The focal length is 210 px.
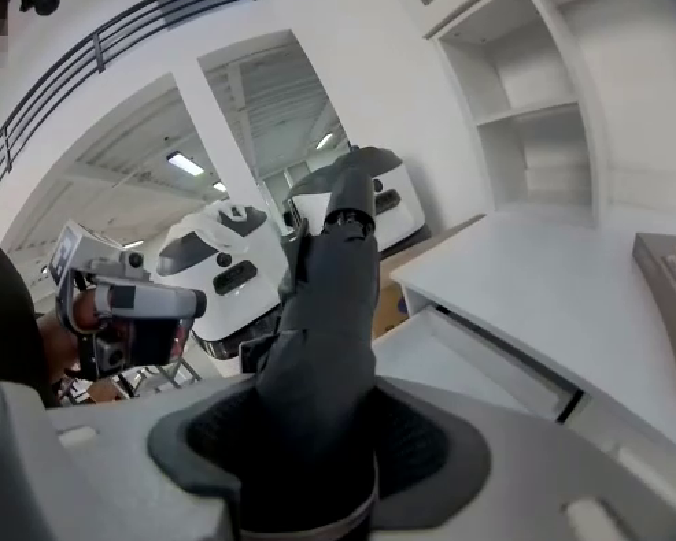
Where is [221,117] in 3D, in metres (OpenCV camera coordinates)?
(-0.780, -1.075, 1.107)

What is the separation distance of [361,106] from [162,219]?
14.949 feet

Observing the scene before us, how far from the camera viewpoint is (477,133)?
1.411ft

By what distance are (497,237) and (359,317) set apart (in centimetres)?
48.5

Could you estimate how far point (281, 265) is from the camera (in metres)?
0.82

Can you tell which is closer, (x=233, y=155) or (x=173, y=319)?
(x=173, y=319)

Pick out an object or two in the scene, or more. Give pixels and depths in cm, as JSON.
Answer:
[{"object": "drawer", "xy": [468, 356], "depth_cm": 39.8}]

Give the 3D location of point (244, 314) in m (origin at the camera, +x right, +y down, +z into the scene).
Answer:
(-0.352, 0.168, 0.727)

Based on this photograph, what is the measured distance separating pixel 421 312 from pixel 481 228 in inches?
10.77

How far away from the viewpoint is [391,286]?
59.3 cm

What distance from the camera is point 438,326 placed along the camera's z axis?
474 millimetres

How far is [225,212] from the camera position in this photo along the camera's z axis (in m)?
0.68

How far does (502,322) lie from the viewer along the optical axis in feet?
0.77

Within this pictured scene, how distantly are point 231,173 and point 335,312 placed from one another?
1.50m

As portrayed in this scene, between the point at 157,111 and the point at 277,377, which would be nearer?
the point at 277,377

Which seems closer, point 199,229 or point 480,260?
point 480,260

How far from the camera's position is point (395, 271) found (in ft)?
1.53

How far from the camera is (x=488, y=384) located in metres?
0.34
